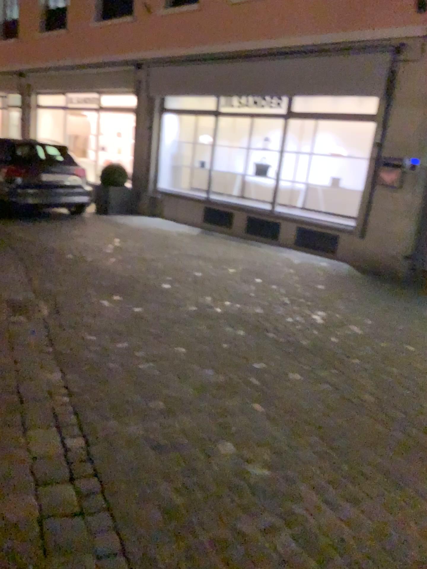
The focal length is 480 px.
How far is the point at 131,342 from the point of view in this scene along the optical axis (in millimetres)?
3559

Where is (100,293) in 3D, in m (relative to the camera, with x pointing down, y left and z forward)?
(0.15, 1.10, 4.64)

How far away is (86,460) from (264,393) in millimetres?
1186

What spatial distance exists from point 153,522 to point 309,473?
0.75 meters

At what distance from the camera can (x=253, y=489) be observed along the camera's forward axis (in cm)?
206

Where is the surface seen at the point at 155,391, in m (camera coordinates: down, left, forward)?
(0.67, 0.34, 2.84)

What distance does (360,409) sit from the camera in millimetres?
2822

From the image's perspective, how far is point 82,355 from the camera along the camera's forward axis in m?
3.25

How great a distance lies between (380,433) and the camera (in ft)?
8.41

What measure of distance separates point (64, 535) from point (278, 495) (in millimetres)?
865

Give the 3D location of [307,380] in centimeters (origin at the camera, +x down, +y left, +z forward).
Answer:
(68, -63, 317)

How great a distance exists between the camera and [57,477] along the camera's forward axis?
202 cm

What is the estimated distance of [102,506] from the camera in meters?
1.89

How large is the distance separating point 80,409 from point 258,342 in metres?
1.62

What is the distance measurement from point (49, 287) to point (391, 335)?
3.25m

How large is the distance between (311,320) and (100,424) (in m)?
2.48

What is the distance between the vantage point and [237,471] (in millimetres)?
2166

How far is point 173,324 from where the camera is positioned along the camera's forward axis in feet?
13.1
